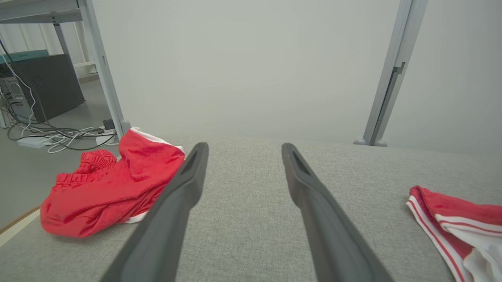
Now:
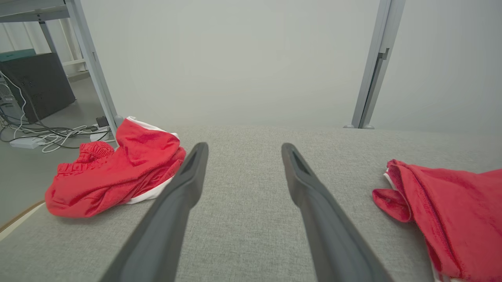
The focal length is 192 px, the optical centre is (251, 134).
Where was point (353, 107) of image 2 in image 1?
[365, 121]
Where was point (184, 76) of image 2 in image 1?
[192, 84]
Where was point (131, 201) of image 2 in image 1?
[130, 220]
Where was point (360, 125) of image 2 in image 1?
[372, 140]
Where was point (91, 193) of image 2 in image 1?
[88, 210]
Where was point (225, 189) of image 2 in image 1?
[231, 212]
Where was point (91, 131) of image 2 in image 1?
[97, 134]
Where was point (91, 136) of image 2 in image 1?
[97, 138]
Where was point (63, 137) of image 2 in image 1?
[70, 138]
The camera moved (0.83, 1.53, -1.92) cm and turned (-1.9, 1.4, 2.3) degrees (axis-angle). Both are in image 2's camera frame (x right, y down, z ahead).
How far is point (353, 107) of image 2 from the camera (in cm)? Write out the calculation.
In image 1: (365, 121)
Lens distortion: small
With the camera's turn undone = (365, 121) rotated by (1.9, -1.4, -2.3) degrees = (358, 110)
Shift in x = 358 - 353 = 5 px, too small to triangulate
Depth ~ 67.8 cm
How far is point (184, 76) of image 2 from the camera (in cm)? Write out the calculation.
In image 1: (192, 84)
Lens distortion: small
With the camera's turn undone = (192, 84) rotated by (1.9, -1.4, -2.3) degrees = (184, 79)
Shift in y = 79 - 76 = 3 px, too small to triangulate
Depth ~ 71.5 cm
